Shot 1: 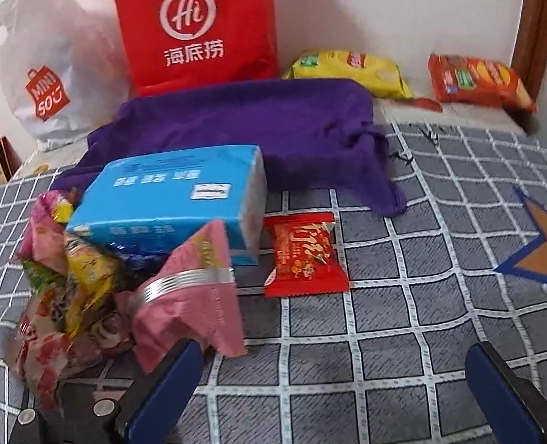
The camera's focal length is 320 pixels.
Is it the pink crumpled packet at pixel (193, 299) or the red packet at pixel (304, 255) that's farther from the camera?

I think the red packet.

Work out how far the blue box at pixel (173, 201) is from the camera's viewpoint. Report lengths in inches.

8.4 inches.

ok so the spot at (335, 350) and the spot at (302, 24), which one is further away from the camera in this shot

The spot at (302, 24) is further.

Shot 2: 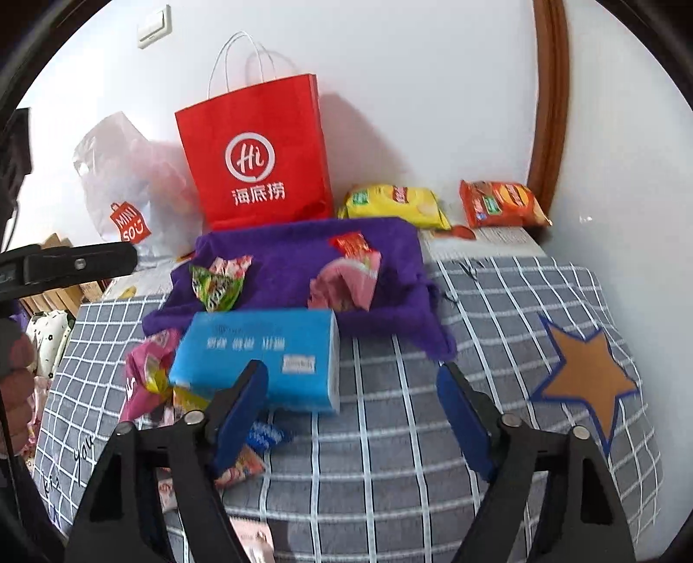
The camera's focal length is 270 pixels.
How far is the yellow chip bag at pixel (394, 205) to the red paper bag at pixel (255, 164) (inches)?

That's roughly 9.5 inches.

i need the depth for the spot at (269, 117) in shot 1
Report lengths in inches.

Looks like 15.7 inches.

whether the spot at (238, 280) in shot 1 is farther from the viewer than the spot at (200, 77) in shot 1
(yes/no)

No.

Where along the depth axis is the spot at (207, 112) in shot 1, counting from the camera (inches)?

17.1 inches, roughly.

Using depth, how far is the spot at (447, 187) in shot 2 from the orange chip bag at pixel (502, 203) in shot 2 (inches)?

Best guess: 5.0 inches.

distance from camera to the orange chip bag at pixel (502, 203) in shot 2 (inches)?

17.5 inches from the camera.

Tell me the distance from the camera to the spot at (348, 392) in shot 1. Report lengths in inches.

6.2 inches, roughly.

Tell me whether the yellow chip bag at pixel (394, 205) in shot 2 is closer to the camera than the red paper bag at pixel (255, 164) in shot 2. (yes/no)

No.

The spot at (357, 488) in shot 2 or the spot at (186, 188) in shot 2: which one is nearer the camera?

The spot at (357, 488) in shot 2 is closest.

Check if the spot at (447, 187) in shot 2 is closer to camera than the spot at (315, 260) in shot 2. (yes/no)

No.

